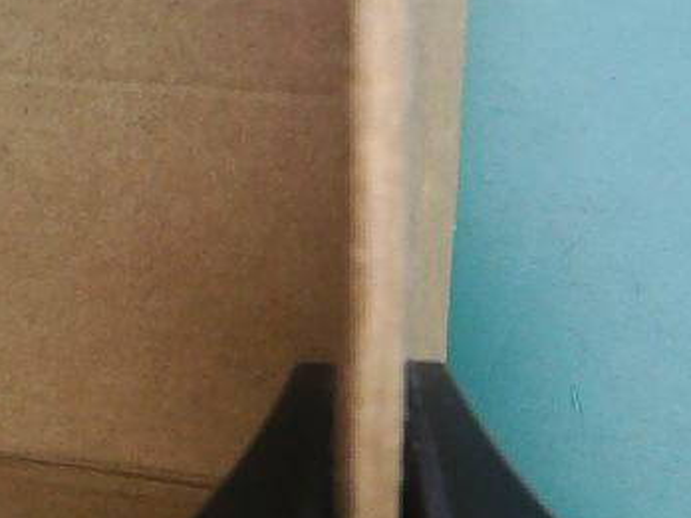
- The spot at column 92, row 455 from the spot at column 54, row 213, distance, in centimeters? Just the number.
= 4.8
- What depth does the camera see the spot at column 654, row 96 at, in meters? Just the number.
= 0.284
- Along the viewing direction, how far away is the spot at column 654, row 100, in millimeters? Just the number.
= 284
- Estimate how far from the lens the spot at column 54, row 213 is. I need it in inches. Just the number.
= 7.1
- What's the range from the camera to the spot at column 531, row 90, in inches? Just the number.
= 11.3
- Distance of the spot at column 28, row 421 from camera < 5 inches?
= Nope
